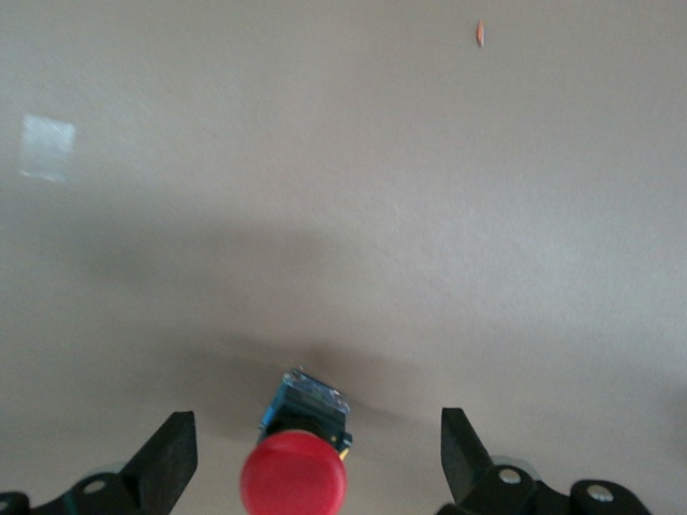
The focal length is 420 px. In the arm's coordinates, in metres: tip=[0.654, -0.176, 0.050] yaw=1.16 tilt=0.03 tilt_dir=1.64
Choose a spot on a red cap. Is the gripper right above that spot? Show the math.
Red cap: at (294, 472)
Going straight down, the gripper lands at: (324, 370)
Offset right in the image ≈ -0.010 m
Offset up in the image ≈ -0.013 m
Image right, in the arm's axes = (cos(yaw), sin(yaw)) = (cos(1.16), sin(1.16)) = (0.399, 0.917)
Image up, in the arm's axes = (-sin(yaw), cos(yaw)) = (-0.917, 0.399)
Move = offset right × image right + offset up × image up = -0.010 × (0.399, 0.917) + (-0.013) × (-0.917, 0.399) = (0.008, -0.014) m
Goal = tip + move = (0.654, -0.176) + (0.008, -0.014) = (0.662, -0.190) m
Distance to move = √(0.008² + (-0.014)²) = 0.016 m
Lined up (within 0.02 m)? 0.016 < 0.02, so yes
